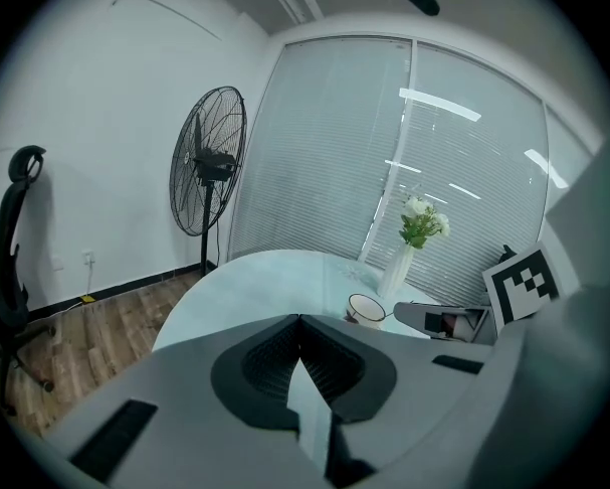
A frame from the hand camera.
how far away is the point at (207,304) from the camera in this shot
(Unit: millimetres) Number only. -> 270
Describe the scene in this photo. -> A gripper reaches over a pale round table that holds a vase and a cup, with another gripper-like device carrying a black-and-white marker on the right. Behind the table are large glass panels with blinds and a black fan on a stand. A black office chair stands on the wood-look floor at the left, beside a white wall.
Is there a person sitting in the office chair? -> No, the office chair is empty.
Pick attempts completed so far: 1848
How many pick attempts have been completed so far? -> 1848 pick attempts.
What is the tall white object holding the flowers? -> A vase.
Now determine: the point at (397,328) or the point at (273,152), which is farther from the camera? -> point at (273,152)
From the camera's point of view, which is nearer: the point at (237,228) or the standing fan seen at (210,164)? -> standing fan seen at (210,164)
